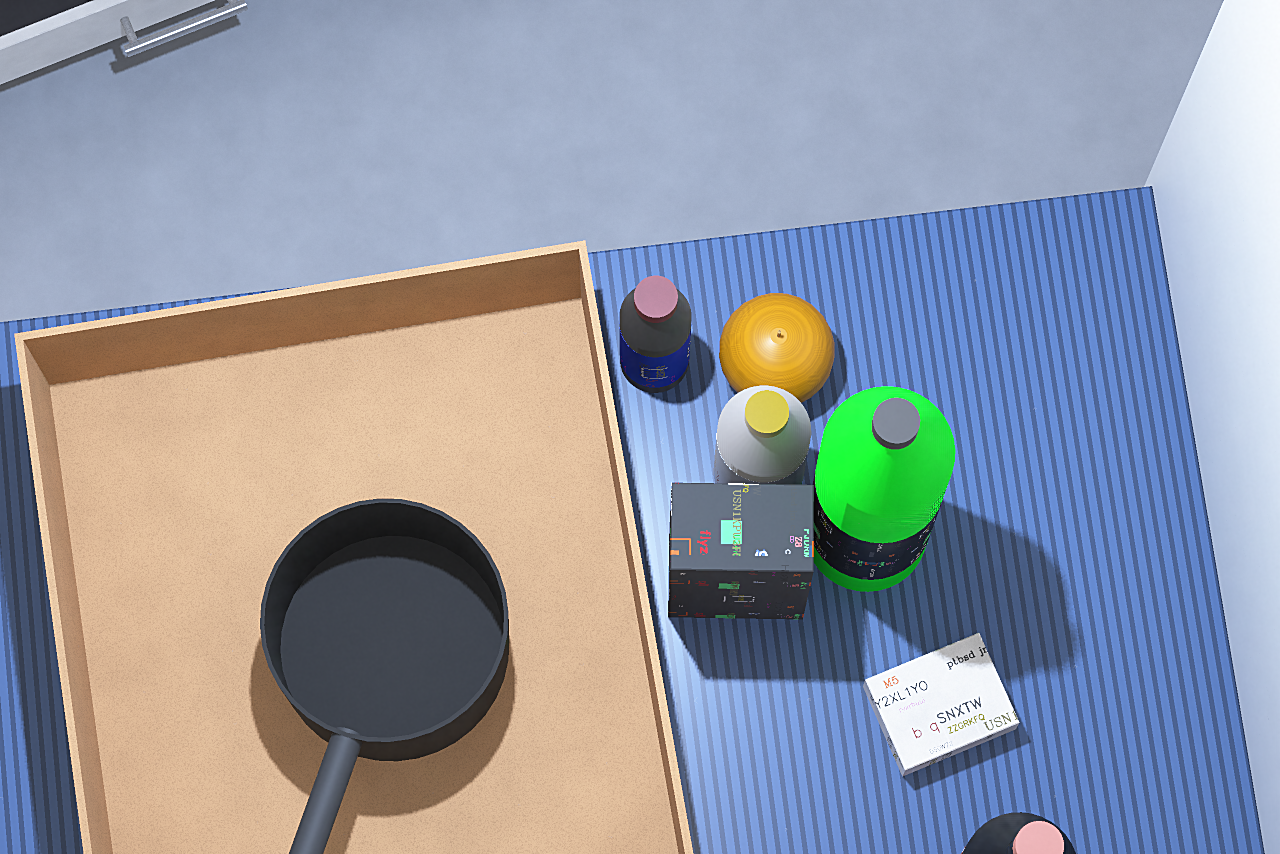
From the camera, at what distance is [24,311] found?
11.005 ft

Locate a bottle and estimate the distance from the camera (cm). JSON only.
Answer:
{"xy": [879, 486], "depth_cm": 233.6}

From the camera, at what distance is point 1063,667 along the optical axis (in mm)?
2567

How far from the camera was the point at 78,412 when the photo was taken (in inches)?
102.76

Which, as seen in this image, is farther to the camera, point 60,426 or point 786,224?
point 786,224

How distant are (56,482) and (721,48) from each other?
106.8 centimetres

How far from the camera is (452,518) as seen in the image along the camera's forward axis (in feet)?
8.180

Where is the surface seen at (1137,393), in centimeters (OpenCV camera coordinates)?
(36.0, -2.4, 261.8)

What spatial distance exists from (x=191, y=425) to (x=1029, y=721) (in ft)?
2.084

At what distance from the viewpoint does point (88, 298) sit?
3.358 metres

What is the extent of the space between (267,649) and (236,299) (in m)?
0.245

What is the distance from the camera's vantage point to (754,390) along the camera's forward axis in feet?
8.160

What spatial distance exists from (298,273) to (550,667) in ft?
2.941

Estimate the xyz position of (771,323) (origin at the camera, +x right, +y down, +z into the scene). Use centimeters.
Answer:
(9.3, -7.3, 255.3)

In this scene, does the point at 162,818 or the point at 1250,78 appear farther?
the point at 162,818

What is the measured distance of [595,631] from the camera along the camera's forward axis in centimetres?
257.0

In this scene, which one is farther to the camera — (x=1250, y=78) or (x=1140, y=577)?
(x=1140, y=577)

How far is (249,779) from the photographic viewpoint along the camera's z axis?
100.11 inches

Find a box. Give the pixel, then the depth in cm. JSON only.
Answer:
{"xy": [740, 550], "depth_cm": 242.6}
